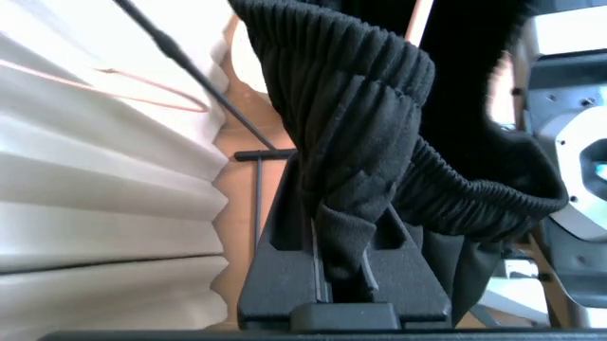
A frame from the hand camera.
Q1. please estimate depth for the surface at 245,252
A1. The camera is 1295 millimeters from the surface at 245,252.

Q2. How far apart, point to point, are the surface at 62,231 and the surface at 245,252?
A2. It comes to 744 millimeters.

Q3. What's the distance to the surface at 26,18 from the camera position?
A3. Close to 573 millimeters.

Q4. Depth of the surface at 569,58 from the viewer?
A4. I'd estimate 351 millimeters.

